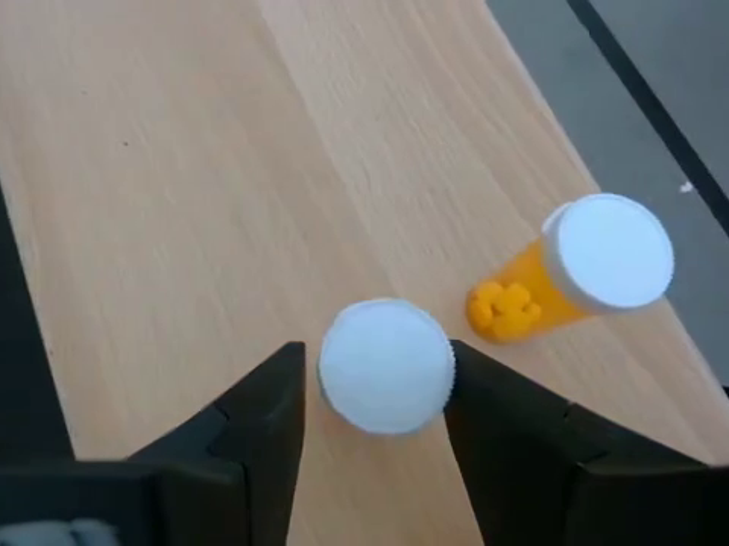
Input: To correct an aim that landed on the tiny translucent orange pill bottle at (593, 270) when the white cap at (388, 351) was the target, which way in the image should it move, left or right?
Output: Left.
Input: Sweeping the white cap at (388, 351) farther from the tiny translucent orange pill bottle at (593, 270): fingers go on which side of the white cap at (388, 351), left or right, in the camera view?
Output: Right.
